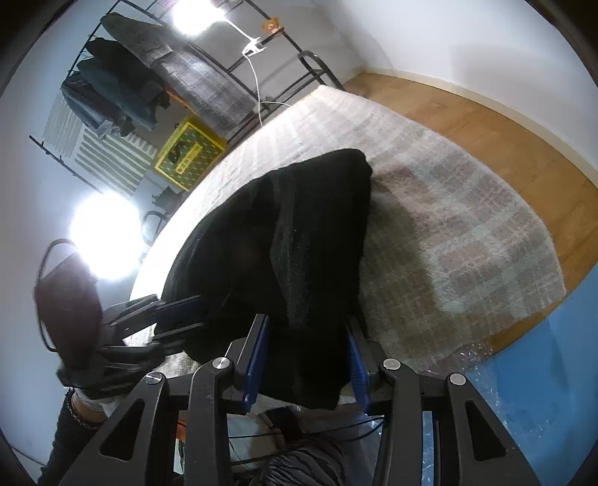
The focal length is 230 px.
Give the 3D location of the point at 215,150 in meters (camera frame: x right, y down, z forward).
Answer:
(-0.436, -0.560, 1.061)

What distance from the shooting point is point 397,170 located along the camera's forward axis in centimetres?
20.7

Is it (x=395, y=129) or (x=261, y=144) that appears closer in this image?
(x=395, y=129)

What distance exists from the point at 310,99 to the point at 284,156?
0.256 meters

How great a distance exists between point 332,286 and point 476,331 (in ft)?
0.328

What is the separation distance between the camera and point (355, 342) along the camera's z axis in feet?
0.304

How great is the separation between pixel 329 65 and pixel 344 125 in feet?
4.343

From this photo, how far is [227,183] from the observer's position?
511mm

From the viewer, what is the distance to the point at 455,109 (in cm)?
57.1

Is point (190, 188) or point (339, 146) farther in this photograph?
point (190, 188)

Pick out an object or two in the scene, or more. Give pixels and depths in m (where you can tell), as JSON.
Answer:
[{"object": "rug", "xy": [467, 232], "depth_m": 0.137}, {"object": "clothes rack", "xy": [157, 75]}, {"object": "garment", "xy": [299, 239]}, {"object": "yellow crate", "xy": [187, 153], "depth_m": 1.024}, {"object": "blue plastic sheet", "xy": [541, 374]}]

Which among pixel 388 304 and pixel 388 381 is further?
pixel 388 304

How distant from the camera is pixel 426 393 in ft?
0.204

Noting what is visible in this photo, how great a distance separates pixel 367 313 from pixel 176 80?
1.065 m

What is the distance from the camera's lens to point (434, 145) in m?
0.183

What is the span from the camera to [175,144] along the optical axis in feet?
3.187

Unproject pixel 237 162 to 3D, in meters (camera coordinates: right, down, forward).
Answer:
(-0.163, -0.250, 0.557)

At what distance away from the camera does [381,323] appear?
0.148 meters
